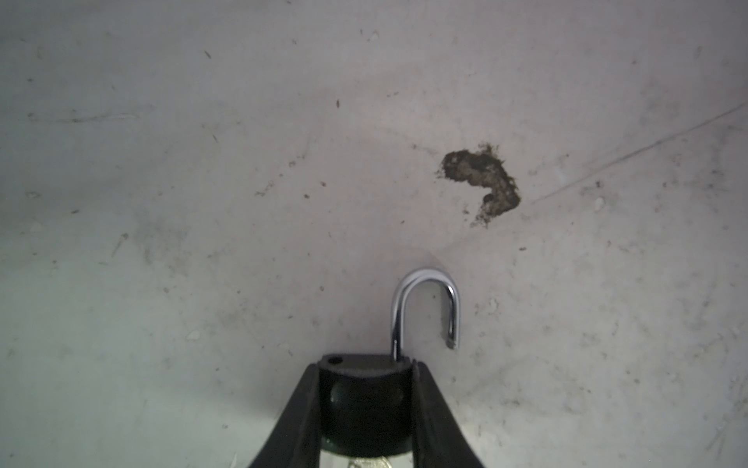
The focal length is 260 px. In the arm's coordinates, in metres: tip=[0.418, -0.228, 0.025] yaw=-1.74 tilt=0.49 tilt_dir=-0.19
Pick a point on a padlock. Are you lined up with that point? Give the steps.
Padlock: pixel (365, 404)
Going straight down, the gripper lands at: (365, 382)
Gap right in the picture: about -0.001 m
Gap up in the picture: about -0.001 m
Picture right, in the arm's axes = (cos(yaw), sin(yaw)) = (cos(-1.74), sin(-1.74)) = (-0.168, -0.986)
Picture up, in the arm's axes = (-sin(yaw), cos(yaw)) = (0.986, -0.168)
Move = gap right * picture right + gap up * picture up = -0.001 * (-0.168, -0.986) + (-0.001) * (0.986, -0.168) = (-0.001, 0.001) m
Goal = tip + move = (0.418, -0.228) + (-0.001, 0.001) = (0.417, -0.227) m
Distance to move = sqrt((-0.001)^2 + 0.001^2) = 0.001 m
Lined up (within 0.02 m)? 0.001 < 0.02, so yes
